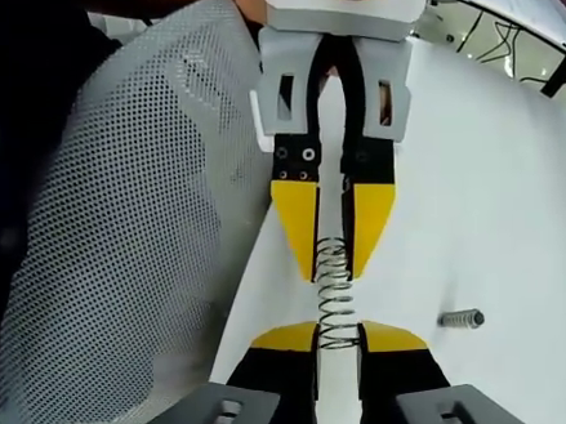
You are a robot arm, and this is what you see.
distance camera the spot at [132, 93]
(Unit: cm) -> around 15.0 cm
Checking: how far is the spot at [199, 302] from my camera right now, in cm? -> around 22.9 cm
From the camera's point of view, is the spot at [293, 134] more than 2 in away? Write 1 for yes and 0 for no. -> 1
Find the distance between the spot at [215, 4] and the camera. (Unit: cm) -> around 16.1 cm
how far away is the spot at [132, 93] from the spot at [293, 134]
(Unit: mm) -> around 118 mm
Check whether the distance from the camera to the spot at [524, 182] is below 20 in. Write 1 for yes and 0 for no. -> 1
